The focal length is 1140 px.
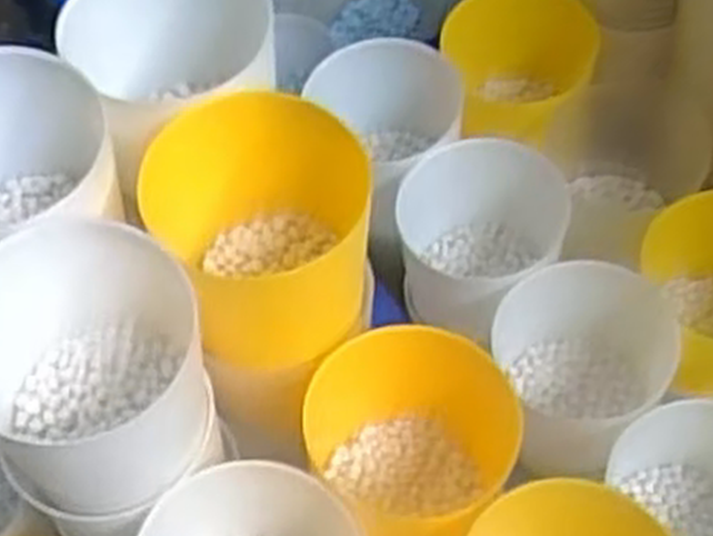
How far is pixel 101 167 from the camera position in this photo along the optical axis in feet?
1.02

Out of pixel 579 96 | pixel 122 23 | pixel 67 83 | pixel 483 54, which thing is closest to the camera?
pixel 67 83

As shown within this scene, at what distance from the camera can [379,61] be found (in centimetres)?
48.6

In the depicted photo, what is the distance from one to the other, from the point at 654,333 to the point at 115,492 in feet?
0.77

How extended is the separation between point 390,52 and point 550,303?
4.98 inches

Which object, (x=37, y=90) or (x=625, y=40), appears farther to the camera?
(x=625, y=40)

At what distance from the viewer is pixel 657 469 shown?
1.400ft

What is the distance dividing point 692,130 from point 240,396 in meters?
0.24

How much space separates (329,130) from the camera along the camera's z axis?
34.0cm

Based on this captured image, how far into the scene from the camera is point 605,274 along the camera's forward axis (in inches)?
16.83

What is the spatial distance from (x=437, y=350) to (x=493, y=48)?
22.4cm

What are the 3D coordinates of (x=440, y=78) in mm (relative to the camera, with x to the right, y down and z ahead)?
(35, -78, 487)

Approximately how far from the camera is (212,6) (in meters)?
0.38

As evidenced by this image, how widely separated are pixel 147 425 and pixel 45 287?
6.1 centimetres

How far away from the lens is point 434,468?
37.9 centimetres

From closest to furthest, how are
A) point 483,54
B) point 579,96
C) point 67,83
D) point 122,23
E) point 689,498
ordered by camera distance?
1. point 67,83
2. point 122,23
3. point 689,498
4. point 579,96
5. point 483,54

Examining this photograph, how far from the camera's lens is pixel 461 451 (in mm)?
384

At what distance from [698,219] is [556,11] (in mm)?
114

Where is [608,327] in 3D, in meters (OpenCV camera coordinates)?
(0.098, 0.024, 0.446)

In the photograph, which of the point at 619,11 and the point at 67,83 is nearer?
the point at 67,83

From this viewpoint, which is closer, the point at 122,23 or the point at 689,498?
the point at 122,23

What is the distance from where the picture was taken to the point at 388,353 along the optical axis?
0.35 metres

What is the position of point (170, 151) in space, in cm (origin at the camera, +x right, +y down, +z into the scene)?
(-5.6, -3.5, 34.9)
